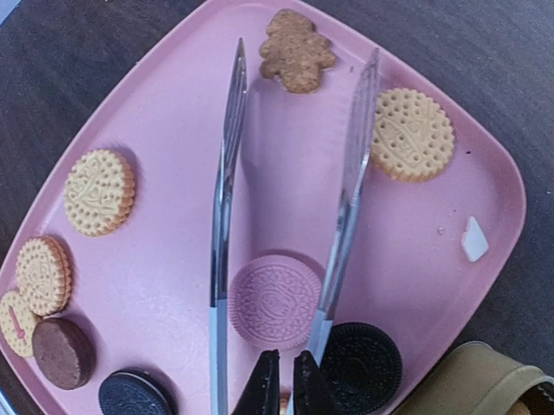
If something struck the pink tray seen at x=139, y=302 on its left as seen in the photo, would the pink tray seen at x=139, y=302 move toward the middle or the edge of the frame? The middle.
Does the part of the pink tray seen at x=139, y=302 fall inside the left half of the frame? Yes.
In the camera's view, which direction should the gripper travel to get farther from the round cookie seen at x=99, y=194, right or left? Right.
